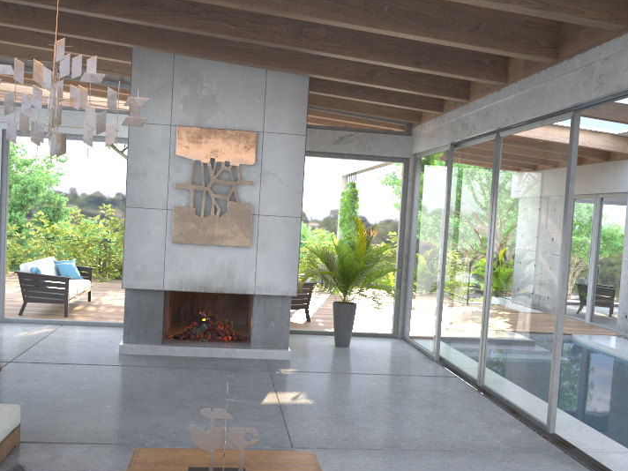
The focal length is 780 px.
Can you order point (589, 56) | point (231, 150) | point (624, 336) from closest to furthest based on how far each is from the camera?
1. point (589, 56)
2. point (231, 150)
3. point (624, 336)

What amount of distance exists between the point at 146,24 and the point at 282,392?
3.71 meters

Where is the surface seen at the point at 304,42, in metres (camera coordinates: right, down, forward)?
(-0.09, -1.81, 7.46)

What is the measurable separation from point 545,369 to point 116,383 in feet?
13.2

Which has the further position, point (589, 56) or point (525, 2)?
point (589, 56)

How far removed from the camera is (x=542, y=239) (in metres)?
7.02

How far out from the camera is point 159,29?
8.46m

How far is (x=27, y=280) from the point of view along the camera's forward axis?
11.0m

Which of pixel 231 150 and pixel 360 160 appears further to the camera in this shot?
pixel 360 160

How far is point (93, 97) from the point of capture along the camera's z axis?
36.3 ft

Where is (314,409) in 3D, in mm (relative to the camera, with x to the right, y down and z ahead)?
(4, 1564, 6959)

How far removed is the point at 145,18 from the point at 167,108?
188 cm

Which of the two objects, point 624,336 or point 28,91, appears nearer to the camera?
point 28,91

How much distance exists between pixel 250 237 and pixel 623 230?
25.5ft

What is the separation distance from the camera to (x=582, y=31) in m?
6.12

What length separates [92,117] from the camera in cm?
364

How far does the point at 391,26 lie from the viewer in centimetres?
637

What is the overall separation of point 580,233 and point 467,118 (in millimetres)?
7514

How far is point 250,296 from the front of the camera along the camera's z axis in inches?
414

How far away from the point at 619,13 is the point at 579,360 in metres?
6.66

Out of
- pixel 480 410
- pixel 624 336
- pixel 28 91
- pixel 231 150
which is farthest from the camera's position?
pixel 624 336

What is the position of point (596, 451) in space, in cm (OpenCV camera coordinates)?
(225, 172, 613)

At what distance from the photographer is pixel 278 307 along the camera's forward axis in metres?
9.43
